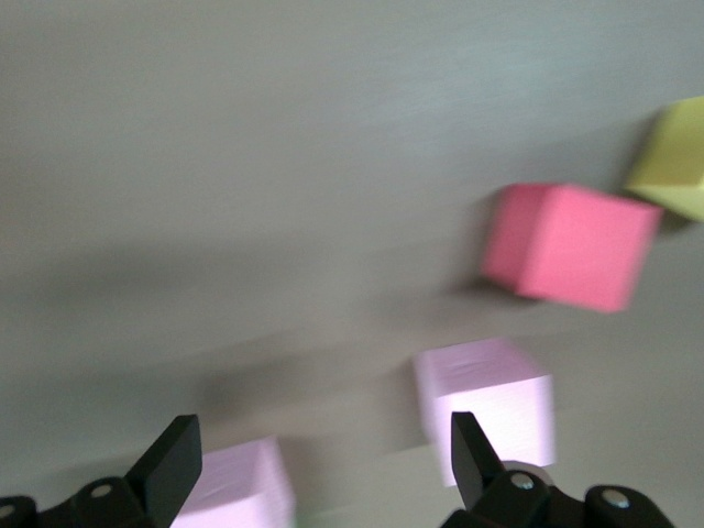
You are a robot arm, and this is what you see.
- In a selfie-style mirrored version of this photo, is the pink cube @ x=243, y=488 on the right side?
- yes
- Which half of the photo, left or right, would you crop off to get rid of the pink cube @ x=243, y=488?
- left
- Taking the pink block @ x=570, y=244 as zero, is the gripper's sideways error toward the camera's left or right?
- left
- If a hook dragged the pink block @ x=570, y=244 horizontally until it lined up with the picture's centre, would it move right or left?
- left
